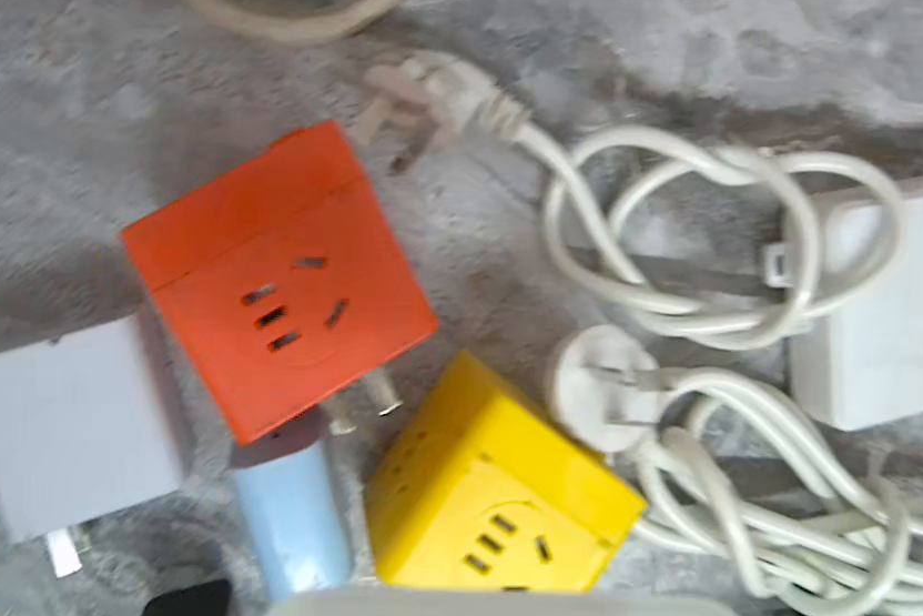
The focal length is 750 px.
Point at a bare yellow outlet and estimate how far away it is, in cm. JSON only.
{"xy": [492, 505], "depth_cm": 20.9}
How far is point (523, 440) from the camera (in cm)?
20.9
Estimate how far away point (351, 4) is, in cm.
23.1
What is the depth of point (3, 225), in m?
0.224
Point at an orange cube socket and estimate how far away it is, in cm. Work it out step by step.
Location: (270, 264)
Edges: (224, 175), (345, 386)
Size in the image = sqrt((345 - 224)**2 + (386 - 175)**2) = 243 px
Real size ~ 5.8 cm
Distance = focal length * real size / size in the image = 750 * 5.8 / 243 = 17.9 cm
